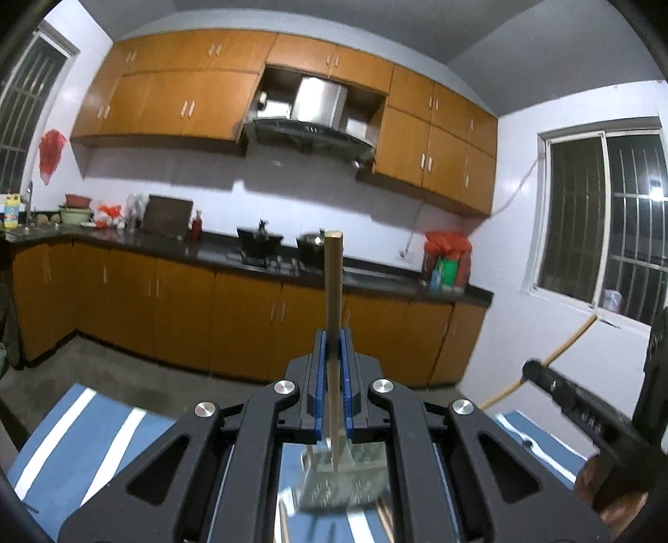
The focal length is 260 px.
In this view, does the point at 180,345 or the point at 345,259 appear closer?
the point at 180,345

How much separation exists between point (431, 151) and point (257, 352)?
72.76 inches

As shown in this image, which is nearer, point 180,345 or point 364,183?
point 180,345

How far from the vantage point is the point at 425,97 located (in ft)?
5.234

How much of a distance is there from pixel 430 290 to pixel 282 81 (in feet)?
6.450

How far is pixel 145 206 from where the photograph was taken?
158.5 centimetres

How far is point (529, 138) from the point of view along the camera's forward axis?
1428mm

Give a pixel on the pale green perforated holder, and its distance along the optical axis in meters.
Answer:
(342, 480), 0.250 meters

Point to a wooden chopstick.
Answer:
(333, 300)

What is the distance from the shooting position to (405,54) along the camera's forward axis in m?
1.525

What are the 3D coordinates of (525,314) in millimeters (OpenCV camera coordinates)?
(1344, 303, 1421)

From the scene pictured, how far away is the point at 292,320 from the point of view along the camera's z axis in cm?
147.0

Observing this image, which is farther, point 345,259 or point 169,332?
point 345,259

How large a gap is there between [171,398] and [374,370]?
1.539 metres

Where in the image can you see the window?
(601,225)

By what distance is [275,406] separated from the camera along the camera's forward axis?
0.218ft

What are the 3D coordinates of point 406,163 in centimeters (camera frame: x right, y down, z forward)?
(52.0, -76.2, 166.7)

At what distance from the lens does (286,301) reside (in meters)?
1.442

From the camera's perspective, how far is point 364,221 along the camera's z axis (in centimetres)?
206.3

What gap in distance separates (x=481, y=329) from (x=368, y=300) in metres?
1.073

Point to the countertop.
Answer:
[208,252]
